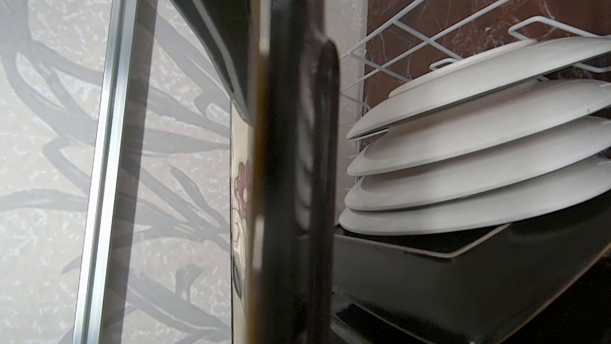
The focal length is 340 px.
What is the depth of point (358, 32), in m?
0.65
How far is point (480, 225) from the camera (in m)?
0.19
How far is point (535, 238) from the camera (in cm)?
17.0
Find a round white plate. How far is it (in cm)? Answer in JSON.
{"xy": [540, 153], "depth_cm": 18.4}
